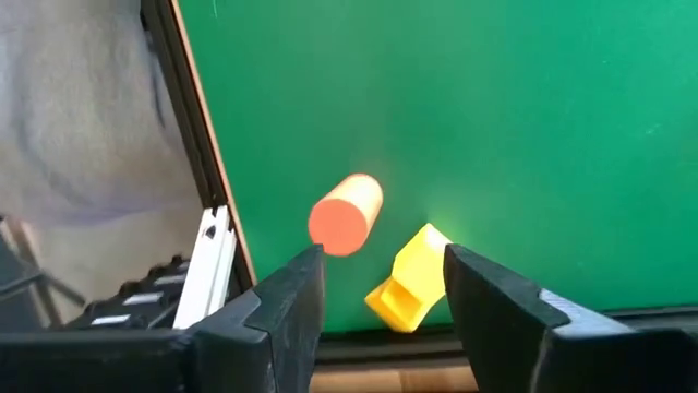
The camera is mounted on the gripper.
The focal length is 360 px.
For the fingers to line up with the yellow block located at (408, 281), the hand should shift two centimetres right.
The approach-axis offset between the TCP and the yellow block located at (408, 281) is eight centimetres.
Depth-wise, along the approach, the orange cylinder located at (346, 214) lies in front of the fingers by six centimetres.
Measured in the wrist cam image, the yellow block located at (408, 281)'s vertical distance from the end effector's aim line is six centimetres down.
